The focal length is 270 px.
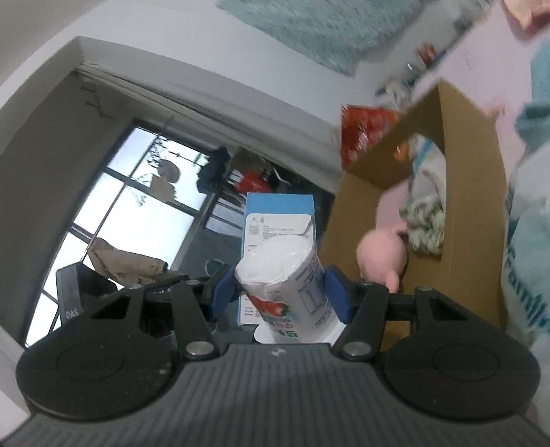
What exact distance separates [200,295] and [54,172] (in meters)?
3.191

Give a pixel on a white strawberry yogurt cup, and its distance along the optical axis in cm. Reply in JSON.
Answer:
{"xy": [292, 286], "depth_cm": 11.5}

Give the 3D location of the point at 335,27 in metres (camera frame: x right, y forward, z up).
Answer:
(0.410, 1.426, 1.332)

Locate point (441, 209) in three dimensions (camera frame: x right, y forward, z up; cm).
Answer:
(22.4, 30.8, 1.6)

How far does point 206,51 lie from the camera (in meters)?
1.530

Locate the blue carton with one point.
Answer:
[280,211]

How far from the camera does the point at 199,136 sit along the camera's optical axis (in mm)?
3094

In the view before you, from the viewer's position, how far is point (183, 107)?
5.700 ft

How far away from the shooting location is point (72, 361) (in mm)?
44

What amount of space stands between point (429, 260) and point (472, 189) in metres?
0.152

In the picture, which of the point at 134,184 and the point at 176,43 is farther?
the point at 134,184

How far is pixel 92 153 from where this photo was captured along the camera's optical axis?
2689 millimetres

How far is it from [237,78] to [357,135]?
33.29 inches

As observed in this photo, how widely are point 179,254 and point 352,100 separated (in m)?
2.262

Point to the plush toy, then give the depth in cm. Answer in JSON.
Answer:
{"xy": [380, 256], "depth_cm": 38.6}

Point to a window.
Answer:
(132, 211)

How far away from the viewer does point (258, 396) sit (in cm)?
4.5

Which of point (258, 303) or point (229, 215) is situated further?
point (229, 215)

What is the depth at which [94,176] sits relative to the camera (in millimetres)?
2760

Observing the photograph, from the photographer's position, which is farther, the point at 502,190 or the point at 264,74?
the point at 264,74

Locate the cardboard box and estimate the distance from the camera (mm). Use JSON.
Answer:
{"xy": [467, 190], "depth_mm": 220}

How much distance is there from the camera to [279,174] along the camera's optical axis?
207.2 cm
